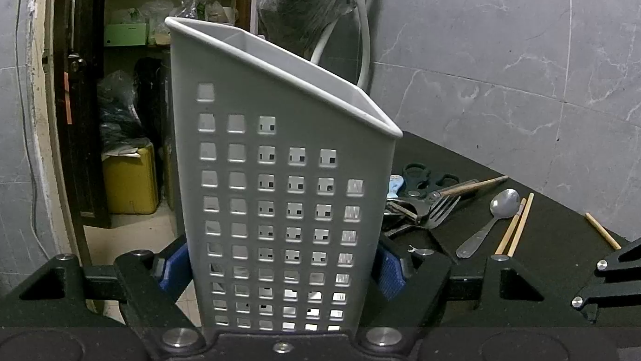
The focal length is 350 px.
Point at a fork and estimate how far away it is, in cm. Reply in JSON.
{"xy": [442, 209], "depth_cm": 36.0}
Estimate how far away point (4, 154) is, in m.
0.701
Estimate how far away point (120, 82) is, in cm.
170.3
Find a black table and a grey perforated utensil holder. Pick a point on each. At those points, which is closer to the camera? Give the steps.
Black table: at (558, 251), depth ≈ 27.6 cm
Grey perforated utensil holder: at (279, 186), depth ≈ 10.5 cm
Compare the depths: 10.5 < 27.6
Closer: grey perforated utensil holder
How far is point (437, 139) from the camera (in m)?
0.672
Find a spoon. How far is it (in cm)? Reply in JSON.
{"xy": [504, 204], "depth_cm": 35.6}
